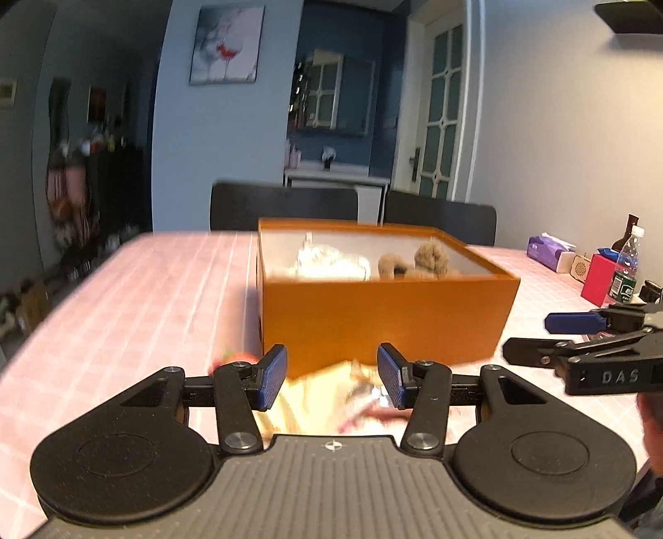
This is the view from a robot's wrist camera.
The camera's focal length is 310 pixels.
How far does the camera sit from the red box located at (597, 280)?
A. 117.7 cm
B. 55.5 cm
B
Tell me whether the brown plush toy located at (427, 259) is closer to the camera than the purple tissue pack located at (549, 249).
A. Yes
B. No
A
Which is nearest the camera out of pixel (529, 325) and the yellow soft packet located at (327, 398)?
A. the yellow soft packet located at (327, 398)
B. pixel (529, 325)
A
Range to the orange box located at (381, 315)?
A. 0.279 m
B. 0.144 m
A
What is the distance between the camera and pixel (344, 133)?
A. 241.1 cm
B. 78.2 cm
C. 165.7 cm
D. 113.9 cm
A
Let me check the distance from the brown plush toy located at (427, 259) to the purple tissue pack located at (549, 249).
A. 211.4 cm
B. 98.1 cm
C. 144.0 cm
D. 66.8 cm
D
